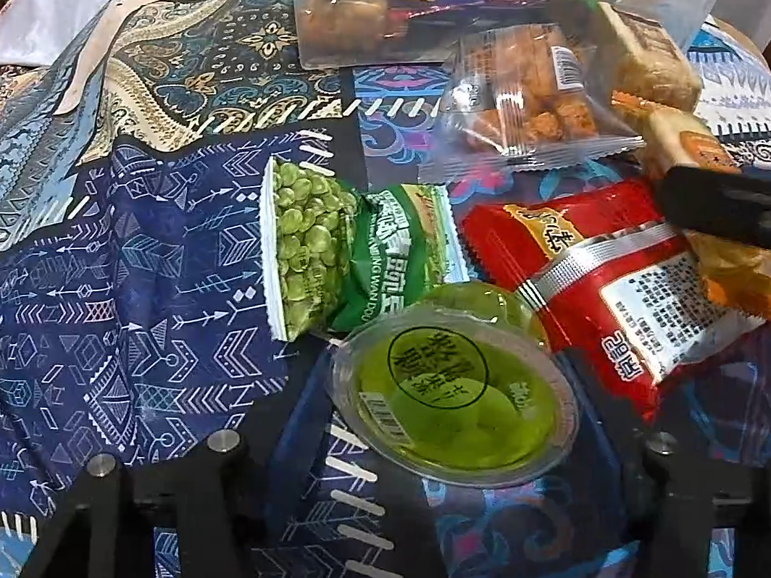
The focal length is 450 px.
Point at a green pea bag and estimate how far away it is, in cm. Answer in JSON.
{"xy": [350, 258], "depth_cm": 12.5}
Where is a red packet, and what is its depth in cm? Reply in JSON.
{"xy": [611, 281], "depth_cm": 12.2}
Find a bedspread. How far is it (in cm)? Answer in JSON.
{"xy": [88, 304], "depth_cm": 13.0}
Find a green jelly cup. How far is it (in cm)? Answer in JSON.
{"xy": [459, 399], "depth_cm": 10.1}
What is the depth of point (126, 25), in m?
0.221
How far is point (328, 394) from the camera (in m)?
0.101
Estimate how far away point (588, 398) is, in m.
0.092
